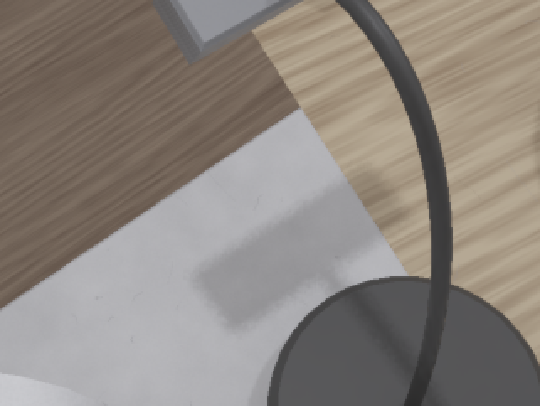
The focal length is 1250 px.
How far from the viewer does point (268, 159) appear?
2.213 feet

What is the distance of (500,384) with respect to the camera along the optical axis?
60.4 cm

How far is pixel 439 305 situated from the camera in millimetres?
484

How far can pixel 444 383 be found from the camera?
604 millimetres

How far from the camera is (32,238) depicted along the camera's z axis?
1.31 m

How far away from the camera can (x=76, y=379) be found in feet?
2.04
